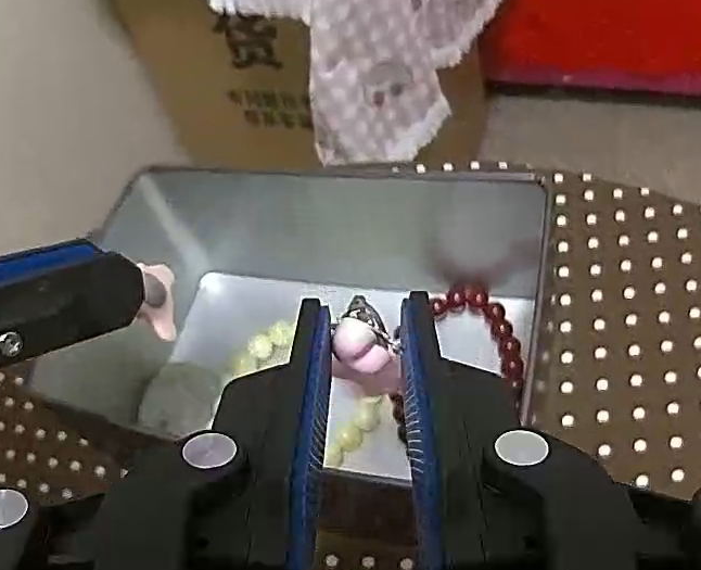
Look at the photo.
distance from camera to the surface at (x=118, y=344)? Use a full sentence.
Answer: Relative to the camera, the surface at (x=118, y=344) sits at a depth of 229 mm.
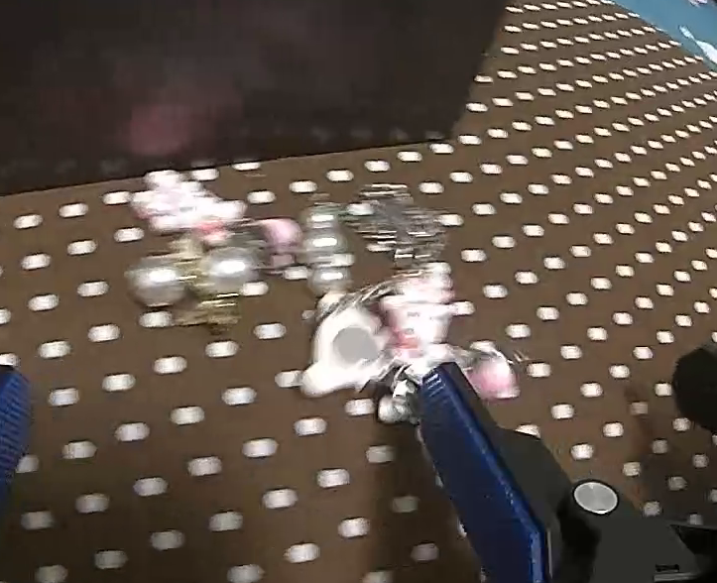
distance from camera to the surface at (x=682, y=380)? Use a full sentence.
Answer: Relative to the camera, the surface at (x=682, y=380) sits at a depth of 137 mm.
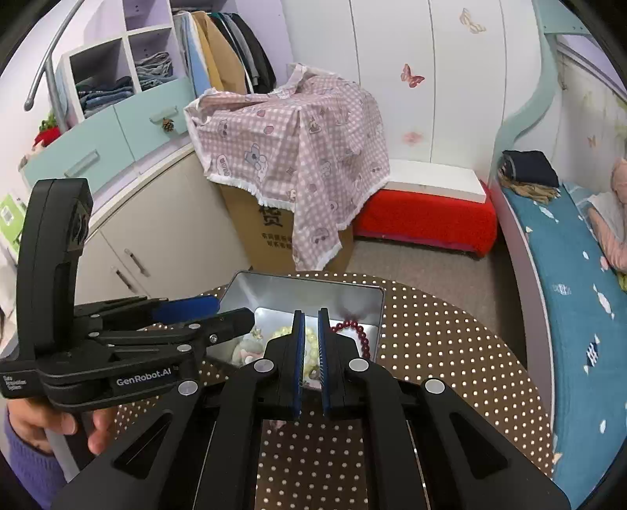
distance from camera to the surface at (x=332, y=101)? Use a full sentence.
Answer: Relative to the camera, the surface at (x=332, y=101) sits at a depth of 694 mm.
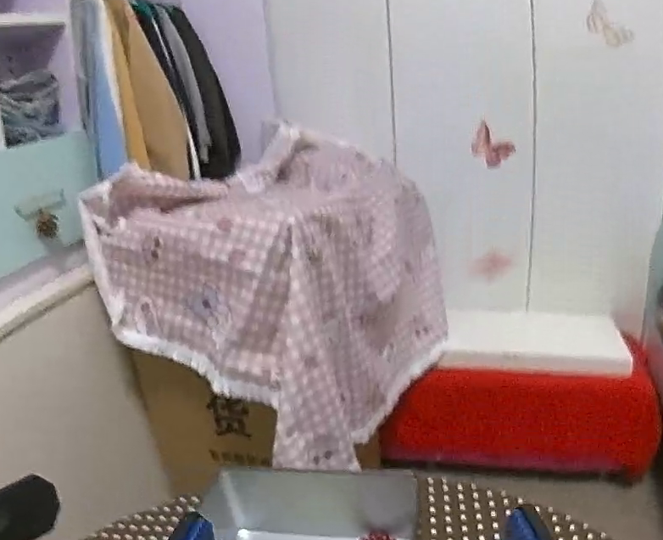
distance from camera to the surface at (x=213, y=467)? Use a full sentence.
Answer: Relative to the camera, the surface at (x=213, y=467) sits at a depth of 1119 mm.
